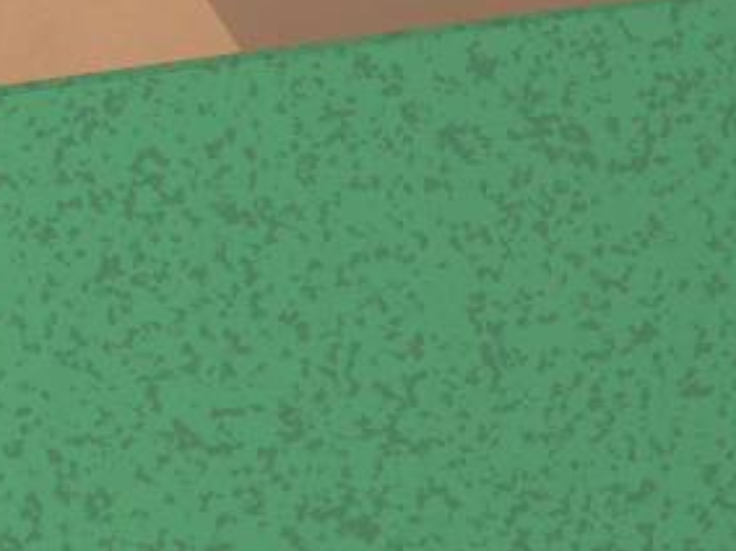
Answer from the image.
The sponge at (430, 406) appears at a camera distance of 12.3 centimetres.
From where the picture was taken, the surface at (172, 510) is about 11.9 centimetres away.
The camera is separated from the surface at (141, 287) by 11.8 centimetres.
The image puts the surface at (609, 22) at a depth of 12.5 centimetres.
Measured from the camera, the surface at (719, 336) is 12.7 centimetres away.
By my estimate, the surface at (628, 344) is 12.6 centimetres from the camera.
